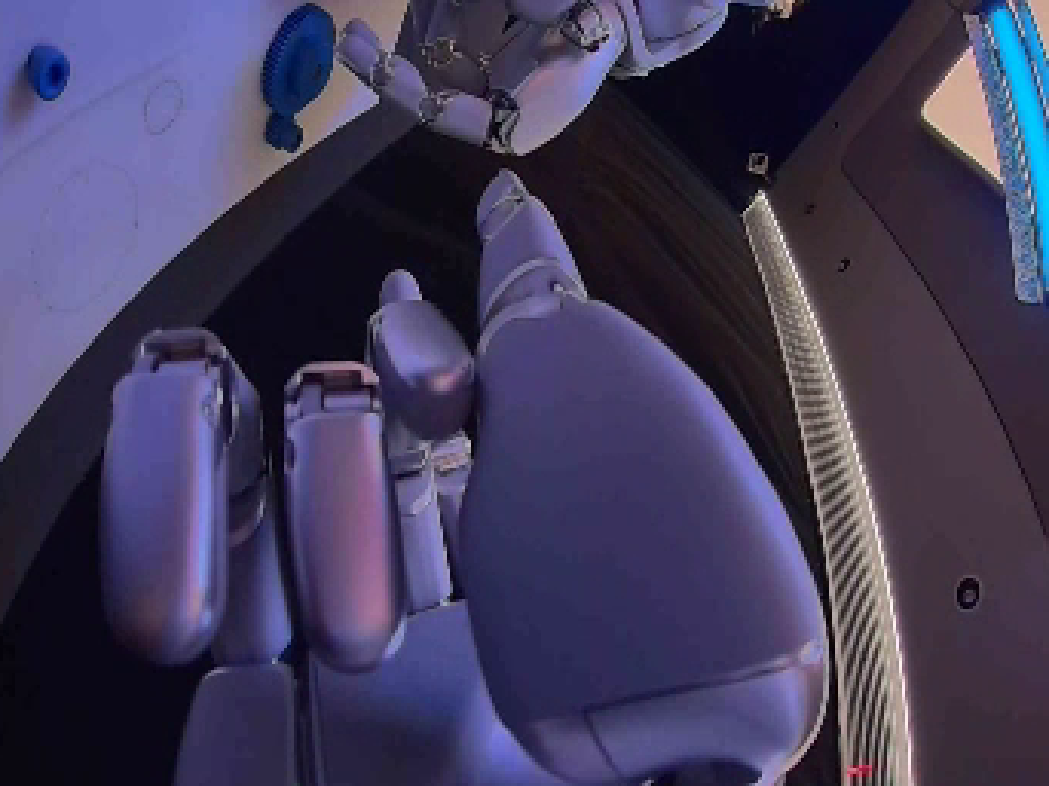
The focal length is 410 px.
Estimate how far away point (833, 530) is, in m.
1.50
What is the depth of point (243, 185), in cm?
23.8
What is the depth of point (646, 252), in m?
1.49
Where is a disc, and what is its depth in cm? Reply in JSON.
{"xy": [292, 65], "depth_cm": 20.5}
